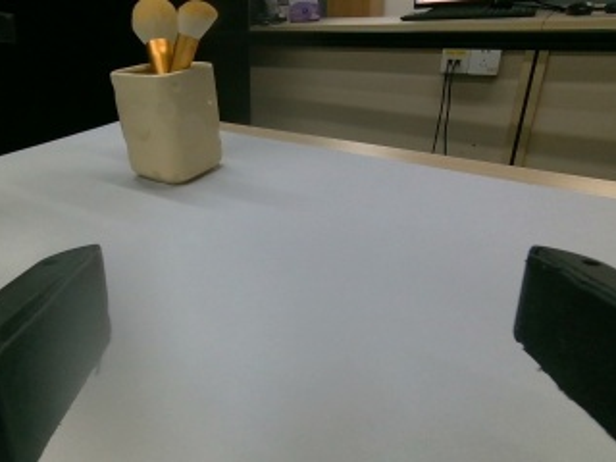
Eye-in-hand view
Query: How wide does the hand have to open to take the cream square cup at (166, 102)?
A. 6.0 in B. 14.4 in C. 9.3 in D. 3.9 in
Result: D
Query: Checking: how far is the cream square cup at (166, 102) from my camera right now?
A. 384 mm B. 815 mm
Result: A
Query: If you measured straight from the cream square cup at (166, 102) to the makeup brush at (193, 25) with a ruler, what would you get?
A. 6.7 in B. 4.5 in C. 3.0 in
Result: C
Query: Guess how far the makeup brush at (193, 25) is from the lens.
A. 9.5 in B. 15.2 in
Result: B
